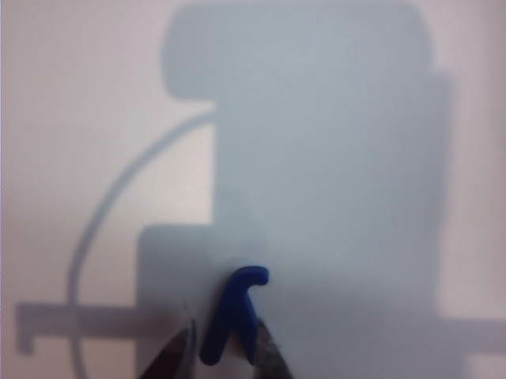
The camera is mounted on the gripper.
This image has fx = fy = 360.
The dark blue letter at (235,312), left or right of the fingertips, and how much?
right: 0.1 centimetres
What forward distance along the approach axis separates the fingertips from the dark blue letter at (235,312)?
around 1.9 centimetres
